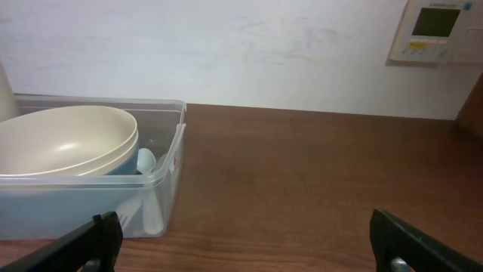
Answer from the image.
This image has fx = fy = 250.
Question: gripper has to go left to reach the bowl located at [61, 140]? Answer yes or no.
Answer: Yes

Question: Relative to the hand, does the container located at [47, 204] fall on the left or right?
Answer: Left

Question: Robot, how far forward along the tool axis is the bowl located at [61, 140] from your fingertips?
Answer: 25.2 centimetres

Question: What's the along-axis gap between the gripper tips and the container located at [47, 204]?
Answer: 11.0 centimetres

